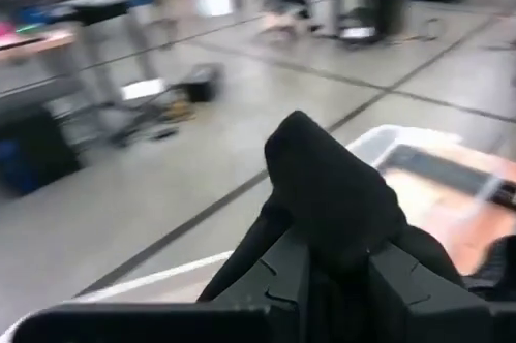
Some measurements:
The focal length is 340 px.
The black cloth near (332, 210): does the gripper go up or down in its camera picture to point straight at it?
up
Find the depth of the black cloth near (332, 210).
9.5cm
